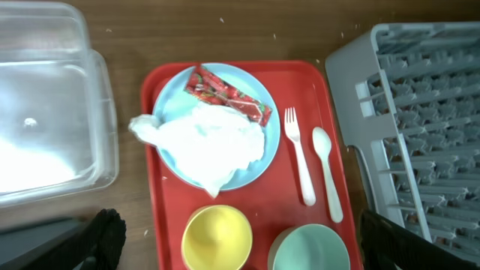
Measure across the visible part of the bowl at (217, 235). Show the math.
True size ≈ 7.5 cm
Edges: (183, 237), (252, 237)
Size in the image = 252 − 183 = 69 px
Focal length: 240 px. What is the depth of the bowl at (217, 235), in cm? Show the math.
Distance from the camera = focal length × true size ÷ size in the image = 240 × 7.5 ÷ 69 = 26.1 cm
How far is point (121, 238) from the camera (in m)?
0.10
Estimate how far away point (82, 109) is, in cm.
32.1
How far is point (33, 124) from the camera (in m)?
0.30
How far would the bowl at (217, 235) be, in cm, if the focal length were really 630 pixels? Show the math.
Distance from the camera = focal length × true size ÷ size in the image = 630 × 7.5 ÷ 69 = 68.5 cm
